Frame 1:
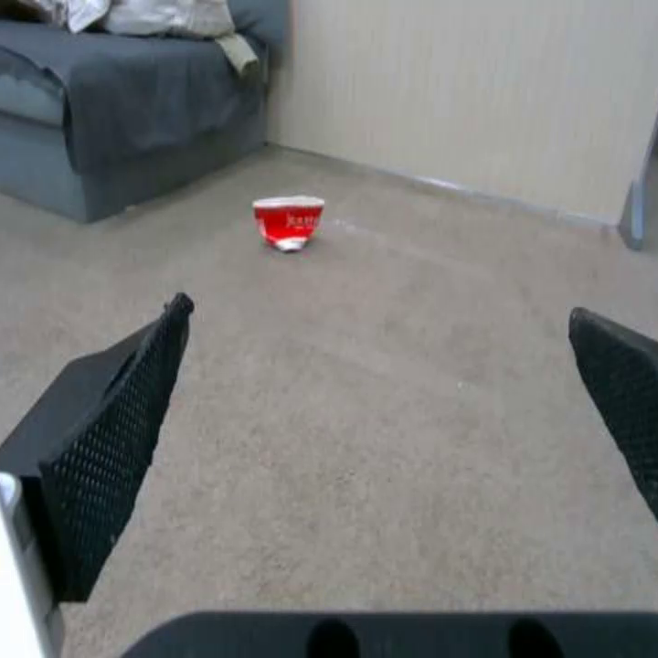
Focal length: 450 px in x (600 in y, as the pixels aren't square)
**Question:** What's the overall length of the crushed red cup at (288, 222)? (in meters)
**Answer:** 0.141 meters

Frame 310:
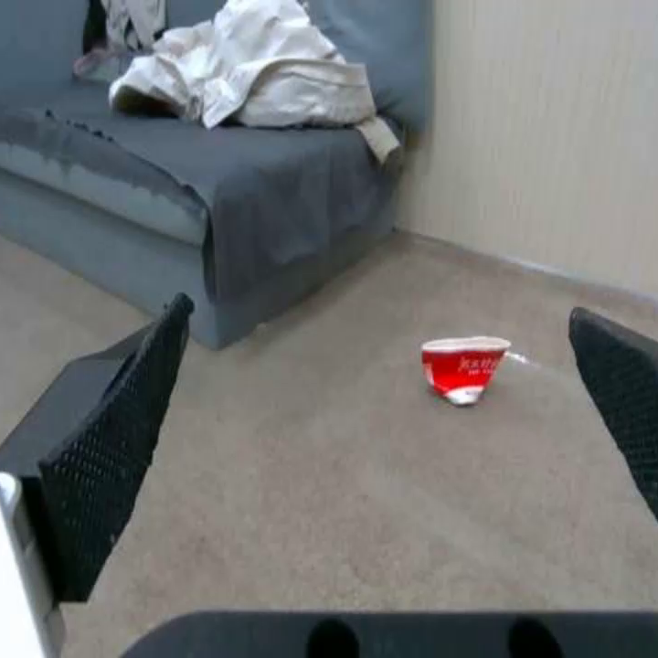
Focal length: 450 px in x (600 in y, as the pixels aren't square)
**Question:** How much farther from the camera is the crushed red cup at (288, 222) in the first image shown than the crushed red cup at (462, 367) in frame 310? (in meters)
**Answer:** 0.213 meters

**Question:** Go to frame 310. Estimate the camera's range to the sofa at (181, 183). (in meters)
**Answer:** 0.765 meters

